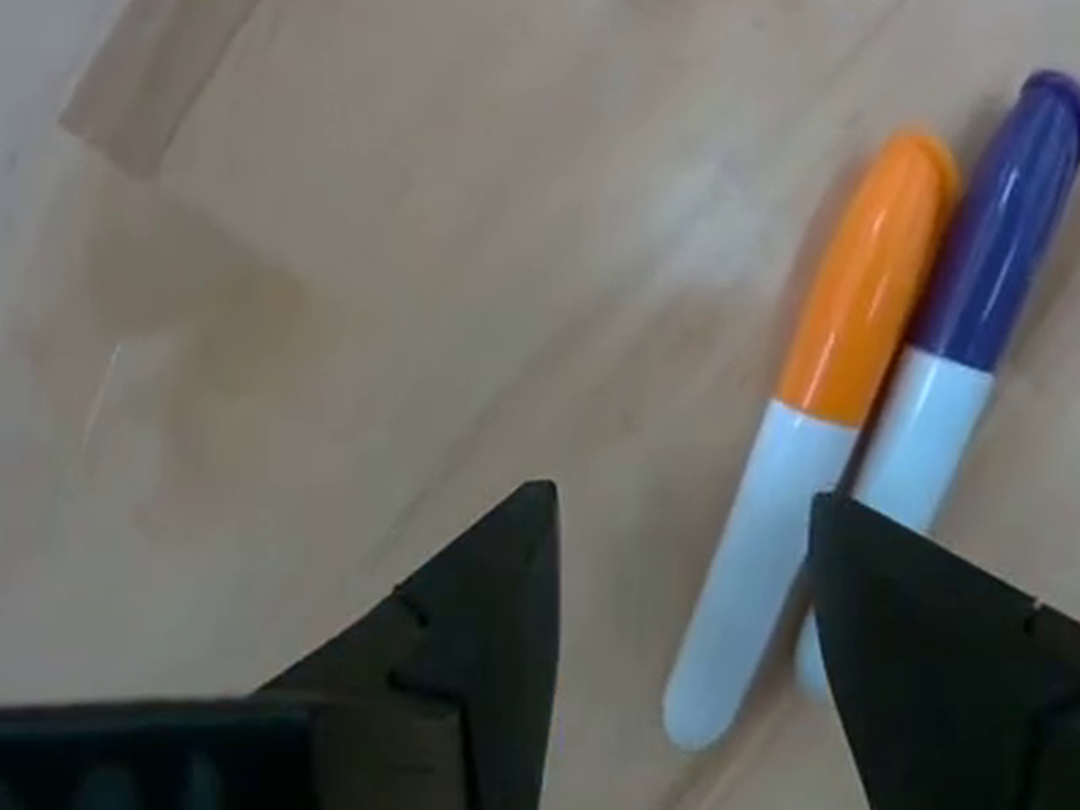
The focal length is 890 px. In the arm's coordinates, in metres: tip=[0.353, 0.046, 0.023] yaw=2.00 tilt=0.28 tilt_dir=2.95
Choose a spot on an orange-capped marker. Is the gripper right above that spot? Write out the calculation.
Orange-capped marker: at (811, 432)
Spot straight below the gripper: (672, 499)
Gap right in the picture ≈ 0.015 m
Gap up in the picture ≈ 0.012 m
Picture right, in the arm's axes = (cos(yaw), sin(yaw)) = (cos(2.00), sin(2.00)) = (-0.416, 0.909)
Picture up, in the arm's axes = (-sin(yaw), cos(yaw)) = (-0.909, -0.416)
Move = gap right × picture right + gap up × picture up = 0.015 × (-0.416, 0.909) + 0.012 × (-0.909, -0.416) = (-0.017, 0.009) m
Goal = tip + move = (0.353, 0.046) + (-0.017, 0.009) = (0.336, 0.055) m
Distance to move = √((-0.017)² + 0.009²) = 0.019 m
Lined up (within 0.02 m)? 0.019 < 0.02, so yes
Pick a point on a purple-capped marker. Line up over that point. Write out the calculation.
Purple-capped marker: at (966, 309)
Spot straight below the gripper: (672, 499)
Gap right in the picture ≈ 0.034 m
Gap up in the picture ≈ 0.028 m
Picture right, in the arm's axes = (cos(yaw), sin(yaw)) = (cos(2.00), sin(2.00)) = (-0.416, 0.909)
Picture up, in the arm's axes = (-sin(yaw), cos(yaw)) = (-0.909, -0.416)
Move = gap right × picture right + gap up × picture up = 0.034 × (-0.416, 0.909) + 0.028 × (-0.909, -0.416) = (-0.040, 0.019) m
Goal = tip + move = (0.353, 0.046) + (-0.040, 0.019) = (0.313, 0.065) m
Distance to move = √((-0.040)² + 0.019²) = 0.044 m
Already lined up (within 0.02 m)? 0.044 ≥ 0.02, so no
